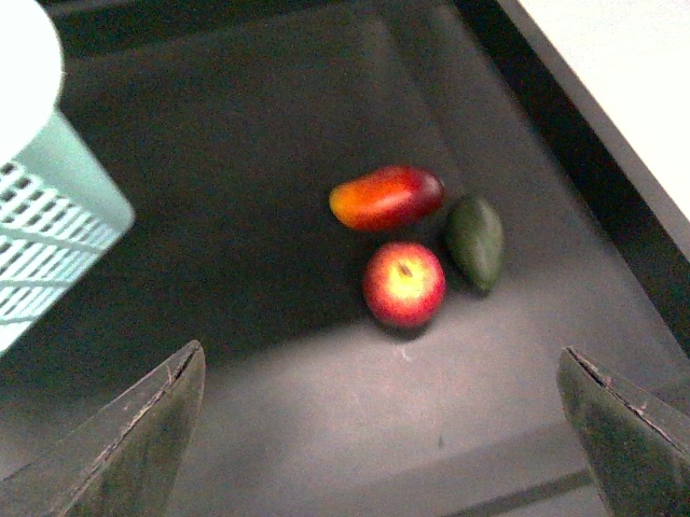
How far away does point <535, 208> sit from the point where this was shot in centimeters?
About 49.4 centimetres.
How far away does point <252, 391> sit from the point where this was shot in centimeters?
About 41.3 centimetres.
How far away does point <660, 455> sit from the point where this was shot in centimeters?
About 7.1 centimetres.
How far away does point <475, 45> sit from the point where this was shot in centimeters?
About 62.8 centimetres.
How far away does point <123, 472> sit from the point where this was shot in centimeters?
About 6.9 centimetres.
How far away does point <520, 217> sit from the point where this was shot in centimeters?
About 48.9 centimetres.
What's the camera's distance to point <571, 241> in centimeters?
About 47.4 centimetres.
